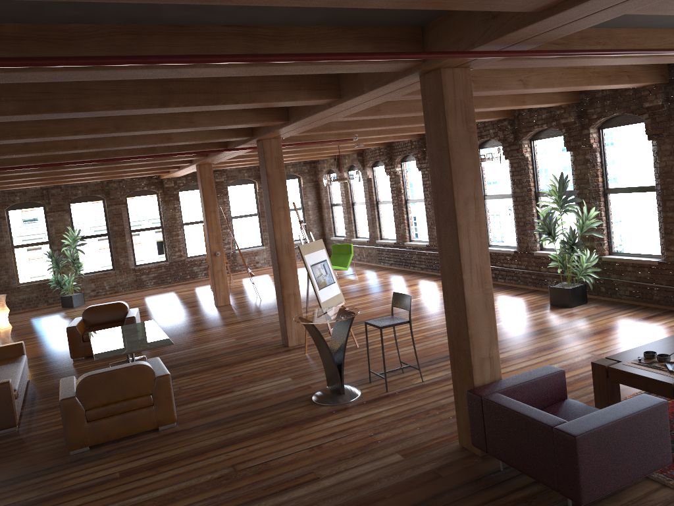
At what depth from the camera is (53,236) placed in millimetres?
15640

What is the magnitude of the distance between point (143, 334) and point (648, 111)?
298 inches

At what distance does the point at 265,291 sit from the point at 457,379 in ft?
31.1

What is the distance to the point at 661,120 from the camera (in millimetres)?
7885

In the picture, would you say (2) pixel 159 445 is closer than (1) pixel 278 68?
No

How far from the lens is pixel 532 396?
4.58 metres

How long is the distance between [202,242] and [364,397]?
12083 millimetres

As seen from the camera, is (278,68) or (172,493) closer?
(278,68)

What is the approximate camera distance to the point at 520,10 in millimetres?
3221

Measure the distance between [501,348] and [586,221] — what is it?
274cm

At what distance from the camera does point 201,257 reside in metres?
17.3

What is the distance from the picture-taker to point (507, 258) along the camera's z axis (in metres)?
11.2

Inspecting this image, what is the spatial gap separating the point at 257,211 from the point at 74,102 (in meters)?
13.5

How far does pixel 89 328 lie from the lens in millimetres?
9810

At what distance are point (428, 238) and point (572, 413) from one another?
9.46m

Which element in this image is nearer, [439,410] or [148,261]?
[439,410]

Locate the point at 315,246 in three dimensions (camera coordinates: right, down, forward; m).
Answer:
(-0.30, 0.29, 8.06)

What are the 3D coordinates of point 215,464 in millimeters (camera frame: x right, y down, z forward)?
(-1060, 2083, 5091)

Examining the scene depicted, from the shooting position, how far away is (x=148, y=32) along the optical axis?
3541 mm

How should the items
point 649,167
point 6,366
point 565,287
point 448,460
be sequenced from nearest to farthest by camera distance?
point 448,460 → point 6,366 → point 649,167 → point 565,287

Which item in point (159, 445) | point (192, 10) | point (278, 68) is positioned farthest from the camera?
point (159, 445)

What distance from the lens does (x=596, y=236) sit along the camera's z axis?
9245 mm

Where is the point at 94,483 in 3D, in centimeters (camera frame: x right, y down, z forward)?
(-209, 221, 501)
